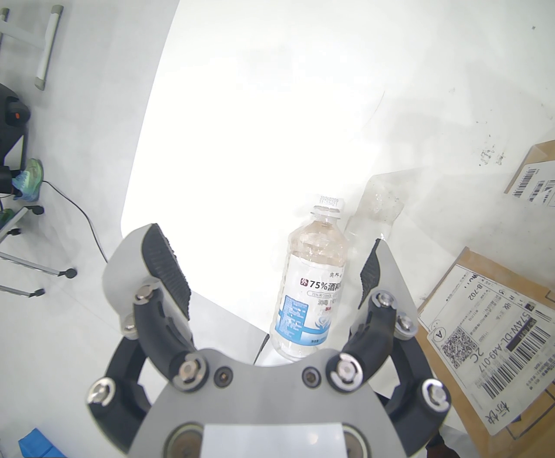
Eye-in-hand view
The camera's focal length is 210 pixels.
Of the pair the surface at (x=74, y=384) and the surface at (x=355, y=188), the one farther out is the surface at (x=74, y=384).
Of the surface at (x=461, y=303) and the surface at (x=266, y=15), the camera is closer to the surface at (x=461, y=303).
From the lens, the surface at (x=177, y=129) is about 10.7 in away.
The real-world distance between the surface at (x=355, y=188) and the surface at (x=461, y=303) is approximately 5.9 in.
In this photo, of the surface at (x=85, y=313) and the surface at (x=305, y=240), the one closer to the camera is the surface at (x=305, y=240).
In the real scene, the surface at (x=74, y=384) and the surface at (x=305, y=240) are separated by 94.4 in, point to point.
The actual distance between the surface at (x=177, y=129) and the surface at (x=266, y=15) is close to 6.7 in.
